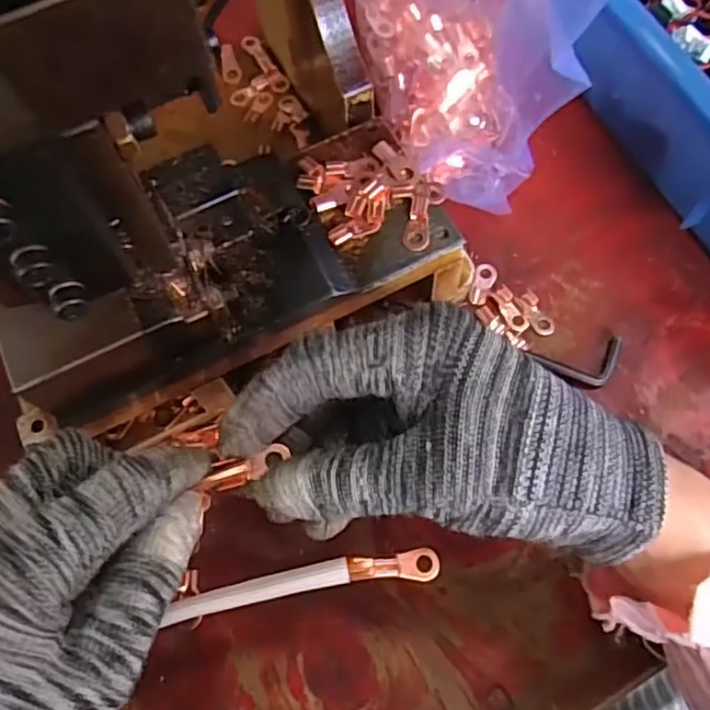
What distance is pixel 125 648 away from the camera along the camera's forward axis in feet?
0.63

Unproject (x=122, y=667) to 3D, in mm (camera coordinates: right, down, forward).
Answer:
(-67, 90, 190)

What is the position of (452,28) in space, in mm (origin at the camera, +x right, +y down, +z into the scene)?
(55, -184, 374)

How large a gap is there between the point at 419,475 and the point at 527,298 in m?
0.18

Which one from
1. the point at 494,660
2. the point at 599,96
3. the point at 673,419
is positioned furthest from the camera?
the point at 599,96

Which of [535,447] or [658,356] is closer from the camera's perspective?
[535,447]

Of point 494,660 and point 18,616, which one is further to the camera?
point 494,660

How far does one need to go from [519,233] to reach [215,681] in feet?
0.89

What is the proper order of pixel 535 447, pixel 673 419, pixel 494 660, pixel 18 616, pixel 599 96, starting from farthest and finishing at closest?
pixel 599 96 → pixel 673 419 → pixel 494 660 → pixel 535 447 → pixel 18 616

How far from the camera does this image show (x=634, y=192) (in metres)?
0.37

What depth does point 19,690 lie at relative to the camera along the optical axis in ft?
0.56

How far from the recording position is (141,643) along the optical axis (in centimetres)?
19.5

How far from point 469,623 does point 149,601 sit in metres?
0.16

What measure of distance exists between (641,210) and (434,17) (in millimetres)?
159

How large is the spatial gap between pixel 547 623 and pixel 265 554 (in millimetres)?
132

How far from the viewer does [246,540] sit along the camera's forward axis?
313mm

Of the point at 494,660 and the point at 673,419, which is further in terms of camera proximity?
the point at 673,419

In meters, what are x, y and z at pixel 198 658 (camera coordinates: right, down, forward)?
(-0.070, 0.136, 0.296)

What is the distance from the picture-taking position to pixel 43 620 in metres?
0.17

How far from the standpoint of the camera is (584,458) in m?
0.20

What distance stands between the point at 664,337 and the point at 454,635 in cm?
18.2

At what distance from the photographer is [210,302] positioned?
10.07 inches

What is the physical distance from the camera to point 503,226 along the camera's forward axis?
1.214ft
